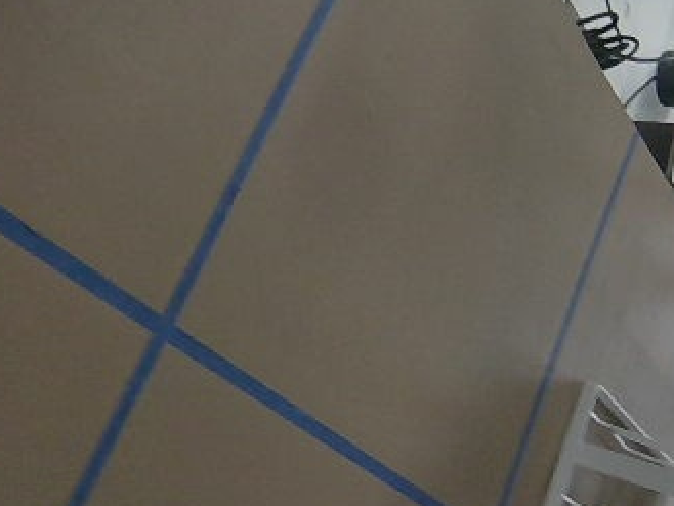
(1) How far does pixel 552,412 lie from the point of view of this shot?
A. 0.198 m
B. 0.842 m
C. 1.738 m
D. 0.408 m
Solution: B
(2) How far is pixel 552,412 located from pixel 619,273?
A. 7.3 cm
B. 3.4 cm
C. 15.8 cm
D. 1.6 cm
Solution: C
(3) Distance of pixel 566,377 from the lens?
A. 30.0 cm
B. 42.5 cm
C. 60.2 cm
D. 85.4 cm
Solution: D
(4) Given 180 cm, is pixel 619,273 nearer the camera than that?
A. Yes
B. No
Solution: A
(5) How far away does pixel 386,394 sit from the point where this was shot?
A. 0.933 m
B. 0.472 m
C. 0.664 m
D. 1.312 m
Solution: C
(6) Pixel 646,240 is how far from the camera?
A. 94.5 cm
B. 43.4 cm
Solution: A
